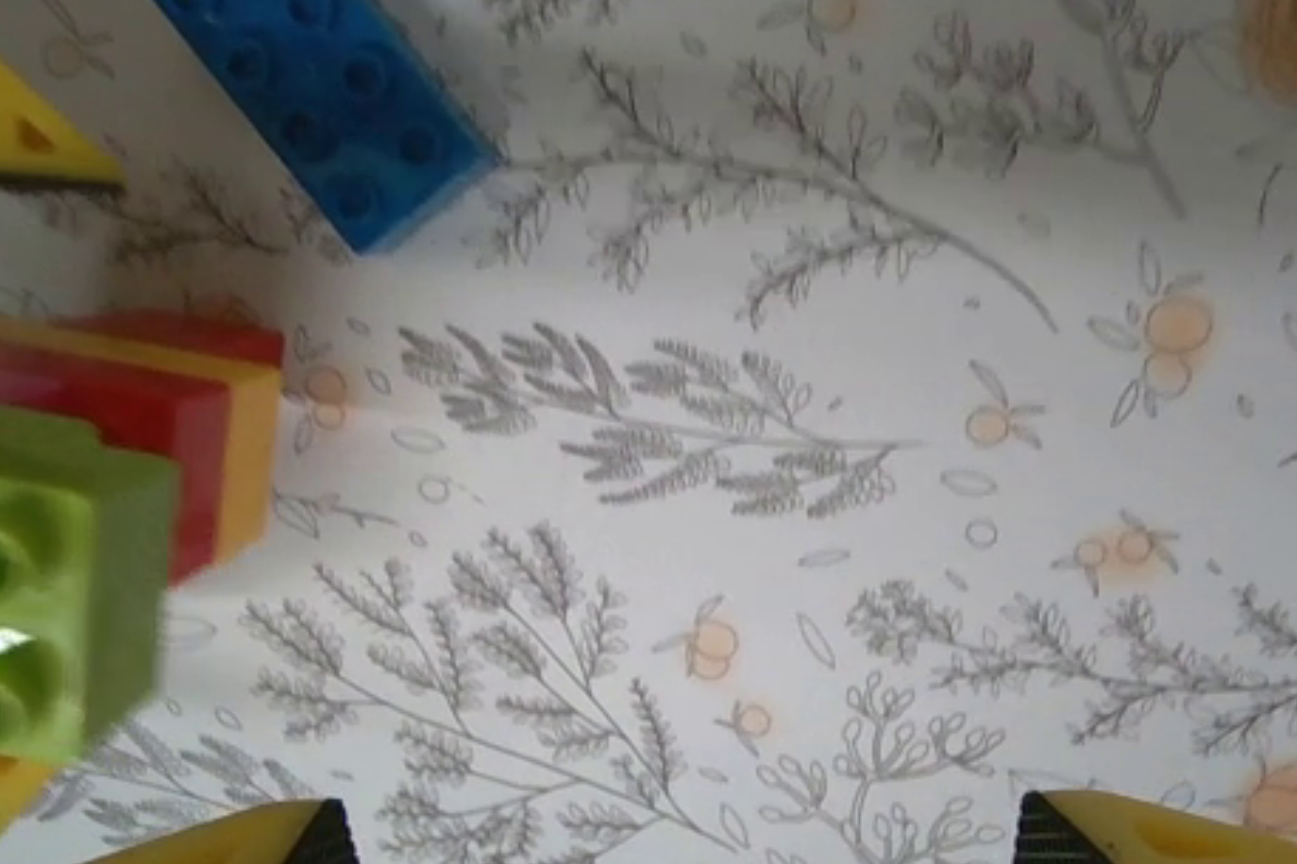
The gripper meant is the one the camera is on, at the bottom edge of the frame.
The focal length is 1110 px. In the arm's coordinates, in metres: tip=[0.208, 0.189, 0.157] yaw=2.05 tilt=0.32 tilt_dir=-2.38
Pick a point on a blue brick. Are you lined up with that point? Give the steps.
Blue brick: pixel (327, 60)
Spot straight below the gripper: (739, 503)
Gap right in the picture ≈ -0.076 m
Gap up in the picture ≈ 0.090 m
Picture right, in the arm's axes = (cos(yaw), sin(yaw)) = (cos(2.05), sin(2.05)) = (-0.461, 0.887)
Picture up, in the arm's axes = (-sin(yaw), cos(yaw)) = (-0.887, -0.461)
Move = gap right × picture right + gap up × picture up = -0.076 × (-0.461, 0.887) + 0.090 × (-0.887, -0.461) = (-0.045, -0.109) m
New position = tip + move = (0.208, 0.189) + (-0.045, -0.109) = (0.163, 0.080) m
Distance to move = √((-0.045)² + (-0.109)²) = 0.118 m
Lined up (within 0.02 m)? 0.118 ≥ 0.02, so no
